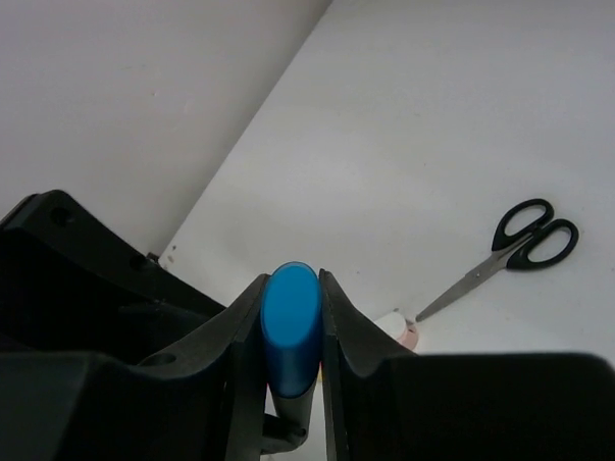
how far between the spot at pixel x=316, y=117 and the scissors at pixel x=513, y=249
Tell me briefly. 40.4 cm
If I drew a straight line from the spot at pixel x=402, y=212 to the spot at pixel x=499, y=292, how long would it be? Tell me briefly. Estimated: 14.4 cm.
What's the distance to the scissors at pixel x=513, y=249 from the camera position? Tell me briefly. Somewhere near 34.9 cm.
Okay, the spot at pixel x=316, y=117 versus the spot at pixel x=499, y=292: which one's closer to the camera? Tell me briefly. The spot at pixel x=499, y=292.
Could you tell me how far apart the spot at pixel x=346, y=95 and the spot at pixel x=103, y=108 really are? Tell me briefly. Close to 42.6 cm.
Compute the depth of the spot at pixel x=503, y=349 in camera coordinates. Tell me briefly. About 32.3 cm from the camera.
